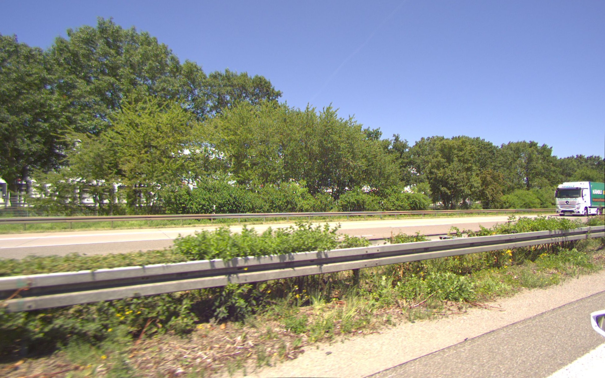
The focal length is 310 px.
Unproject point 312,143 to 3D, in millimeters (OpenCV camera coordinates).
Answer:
(740, -4647, 31201)

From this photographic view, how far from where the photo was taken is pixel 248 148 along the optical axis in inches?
1110

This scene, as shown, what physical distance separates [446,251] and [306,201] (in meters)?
23.1

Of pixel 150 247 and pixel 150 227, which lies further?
pixel 150 227

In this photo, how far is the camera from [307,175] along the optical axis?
31.8 m

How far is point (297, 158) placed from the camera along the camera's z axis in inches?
1469

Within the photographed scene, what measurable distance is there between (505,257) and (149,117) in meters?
27.5

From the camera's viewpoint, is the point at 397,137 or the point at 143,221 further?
the point at 397,137

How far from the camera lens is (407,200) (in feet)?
118

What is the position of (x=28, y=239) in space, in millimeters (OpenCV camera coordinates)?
(-10546, 1751, 11822)

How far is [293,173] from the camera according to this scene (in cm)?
3354

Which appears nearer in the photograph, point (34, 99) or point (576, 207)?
point (34, 99)

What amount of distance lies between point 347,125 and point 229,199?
14774 mm

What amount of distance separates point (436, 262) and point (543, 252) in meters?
3.63

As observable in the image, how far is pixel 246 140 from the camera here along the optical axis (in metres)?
29.2

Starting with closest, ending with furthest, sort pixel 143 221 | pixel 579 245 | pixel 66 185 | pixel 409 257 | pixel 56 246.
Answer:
pixel 409 257, pixel 579 245, pixel 56 246, pixel 143 221, pixel 66 185

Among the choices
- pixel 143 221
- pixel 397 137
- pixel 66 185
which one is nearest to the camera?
pixel 143 221

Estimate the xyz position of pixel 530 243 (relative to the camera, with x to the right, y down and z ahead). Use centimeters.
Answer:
(570, 126, 784)

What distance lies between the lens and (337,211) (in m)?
27.0

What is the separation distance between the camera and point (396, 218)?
25.3m

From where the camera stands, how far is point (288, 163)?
32.3m

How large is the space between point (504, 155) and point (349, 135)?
141ft

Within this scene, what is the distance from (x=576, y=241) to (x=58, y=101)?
1366 inches
